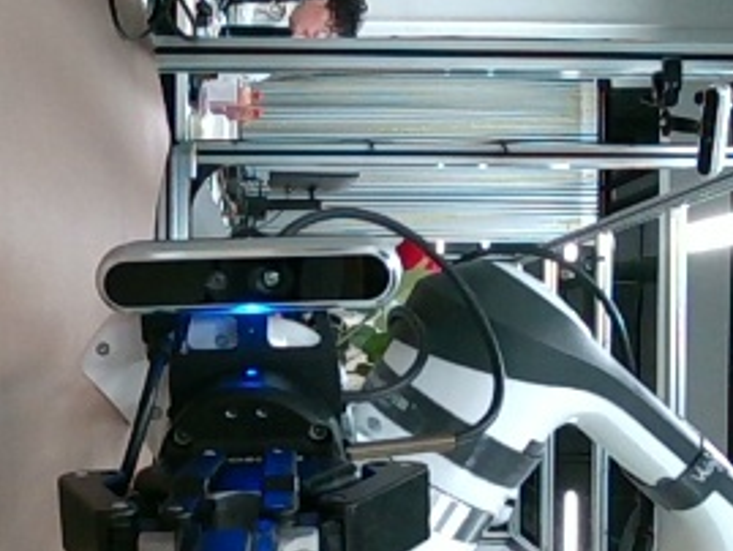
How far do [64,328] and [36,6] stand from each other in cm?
24.7

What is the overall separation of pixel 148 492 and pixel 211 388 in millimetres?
58

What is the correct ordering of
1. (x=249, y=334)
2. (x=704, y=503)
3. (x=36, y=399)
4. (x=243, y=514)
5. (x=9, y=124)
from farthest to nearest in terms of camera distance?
(x=36, y=399), (x=9, y=124), (x=704, y=503), (x=249, y=334), (x=243, y=514)

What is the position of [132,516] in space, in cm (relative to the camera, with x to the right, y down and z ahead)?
(-7.2, 7.4, 31.5)

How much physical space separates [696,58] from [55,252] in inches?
37.88

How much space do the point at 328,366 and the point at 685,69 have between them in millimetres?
1153

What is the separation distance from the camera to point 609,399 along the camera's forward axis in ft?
1.769

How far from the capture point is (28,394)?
70.6cm

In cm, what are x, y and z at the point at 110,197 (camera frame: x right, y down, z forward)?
(-26.5, -8.0, 108.0)

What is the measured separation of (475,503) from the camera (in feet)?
1.727

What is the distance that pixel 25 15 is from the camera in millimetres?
716

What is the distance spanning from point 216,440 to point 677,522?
1.000 feet

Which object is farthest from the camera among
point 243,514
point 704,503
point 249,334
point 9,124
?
point 9,124

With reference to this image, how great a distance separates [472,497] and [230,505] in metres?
0.233

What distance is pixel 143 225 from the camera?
4.383 ft

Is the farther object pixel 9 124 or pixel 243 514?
pixel 9 124

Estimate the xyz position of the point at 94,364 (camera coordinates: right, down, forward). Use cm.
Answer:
(-12.1, 3.9, 46.0)

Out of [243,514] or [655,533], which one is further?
[655,533]

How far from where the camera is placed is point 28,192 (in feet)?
2.352

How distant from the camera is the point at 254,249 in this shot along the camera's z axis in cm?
41.1

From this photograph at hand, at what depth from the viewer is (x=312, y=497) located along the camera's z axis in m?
0.333

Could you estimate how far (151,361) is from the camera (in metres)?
0.416
